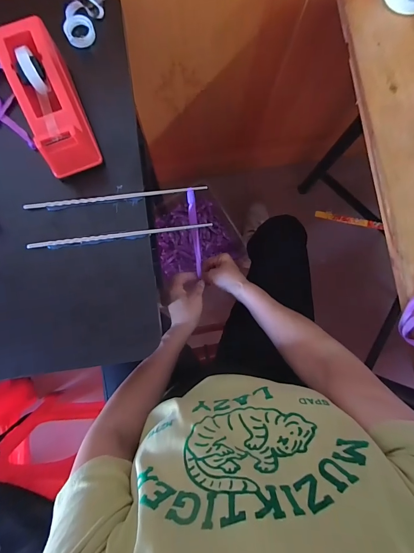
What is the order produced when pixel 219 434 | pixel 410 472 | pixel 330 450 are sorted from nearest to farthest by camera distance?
pixel 410 472 < pixel 330 450 < pixel 219 434

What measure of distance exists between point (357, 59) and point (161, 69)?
1.211 feet

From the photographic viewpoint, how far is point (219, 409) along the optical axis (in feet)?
1.111

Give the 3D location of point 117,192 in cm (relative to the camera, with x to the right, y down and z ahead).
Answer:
(-11.3, -10.6, 38.5)

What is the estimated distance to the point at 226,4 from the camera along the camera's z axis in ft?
1.651

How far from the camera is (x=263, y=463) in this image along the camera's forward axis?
0.265m

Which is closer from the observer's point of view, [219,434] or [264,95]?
[219,434]

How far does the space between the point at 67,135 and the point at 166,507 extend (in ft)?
1.174

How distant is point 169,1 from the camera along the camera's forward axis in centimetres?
48.2

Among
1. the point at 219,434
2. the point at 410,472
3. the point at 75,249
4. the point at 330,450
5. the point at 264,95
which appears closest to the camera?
the point at 410,472

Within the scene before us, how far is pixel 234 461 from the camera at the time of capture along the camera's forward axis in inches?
10.27

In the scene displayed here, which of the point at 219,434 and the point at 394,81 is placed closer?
the point at 219,434

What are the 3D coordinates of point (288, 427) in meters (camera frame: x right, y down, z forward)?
(0.079, 0.146, 0.294)

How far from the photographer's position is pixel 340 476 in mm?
235

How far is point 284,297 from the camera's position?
0.657 m

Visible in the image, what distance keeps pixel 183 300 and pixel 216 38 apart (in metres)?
0.492

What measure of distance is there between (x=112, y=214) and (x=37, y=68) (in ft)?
0.544

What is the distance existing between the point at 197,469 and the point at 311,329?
10.87 inches

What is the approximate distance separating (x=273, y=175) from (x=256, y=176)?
63mm

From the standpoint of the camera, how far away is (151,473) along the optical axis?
0.278m

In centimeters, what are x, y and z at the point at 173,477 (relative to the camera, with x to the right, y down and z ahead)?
(-3.0, 17.7, 26.9)

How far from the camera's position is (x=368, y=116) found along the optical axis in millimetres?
427

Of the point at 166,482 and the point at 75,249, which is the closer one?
the point at 166,482
